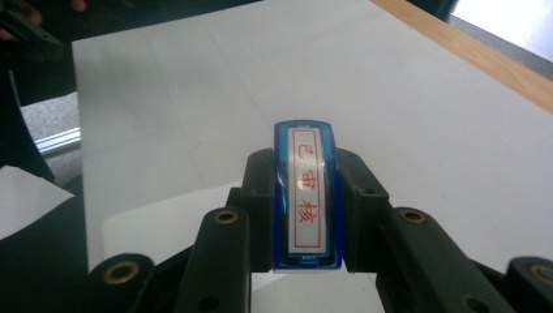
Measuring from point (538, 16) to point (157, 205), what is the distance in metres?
1.703

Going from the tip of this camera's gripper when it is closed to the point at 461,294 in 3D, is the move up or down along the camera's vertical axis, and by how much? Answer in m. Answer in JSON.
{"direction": "down", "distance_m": 0.017}

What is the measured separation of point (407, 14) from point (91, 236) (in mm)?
572

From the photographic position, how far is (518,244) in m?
0.234

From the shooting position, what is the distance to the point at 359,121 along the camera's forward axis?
0.326 m

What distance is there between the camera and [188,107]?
0.345 metres

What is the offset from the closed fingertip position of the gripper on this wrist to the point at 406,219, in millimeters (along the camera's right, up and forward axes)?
(22, -9, -45)

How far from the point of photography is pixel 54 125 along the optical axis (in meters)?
1.273

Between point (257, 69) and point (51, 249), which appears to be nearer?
point (51, 249)

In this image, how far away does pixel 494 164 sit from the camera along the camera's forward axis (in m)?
0.285

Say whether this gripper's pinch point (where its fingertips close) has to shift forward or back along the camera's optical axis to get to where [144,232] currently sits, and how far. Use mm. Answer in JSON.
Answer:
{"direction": "forward", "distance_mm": 134}

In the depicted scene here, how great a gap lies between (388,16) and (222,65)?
0.965 feet

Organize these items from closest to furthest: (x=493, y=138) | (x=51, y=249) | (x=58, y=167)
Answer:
(x=51, y=249), (x=493, y=138), (x=58, y=167)

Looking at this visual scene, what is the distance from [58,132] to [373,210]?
154.8 cm

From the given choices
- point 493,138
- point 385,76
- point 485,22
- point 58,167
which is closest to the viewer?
point 493,138

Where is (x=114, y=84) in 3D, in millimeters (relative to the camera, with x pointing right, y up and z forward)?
(-215, 96, 375)

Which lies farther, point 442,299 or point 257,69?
point 257,69

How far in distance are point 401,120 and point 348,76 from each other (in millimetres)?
96

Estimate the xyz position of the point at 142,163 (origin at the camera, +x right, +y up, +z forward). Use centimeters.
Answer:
(-13.9, -0.8, 29.4)

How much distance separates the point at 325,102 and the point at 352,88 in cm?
4.6

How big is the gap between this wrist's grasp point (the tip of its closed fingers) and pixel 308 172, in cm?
2.8

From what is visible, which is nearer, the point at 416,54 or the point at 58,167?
the point at 416,54

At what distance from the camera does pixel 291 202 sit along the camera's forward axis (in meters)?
0.082

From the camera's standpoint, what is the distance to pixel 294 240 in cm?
7.9

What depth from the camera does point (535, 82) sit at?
0.375 metres

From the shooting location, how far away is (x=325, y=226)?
80 mm

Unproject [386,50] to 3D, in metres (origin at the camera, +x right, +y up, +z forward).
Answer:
(0.162, 0.155, 0.413)
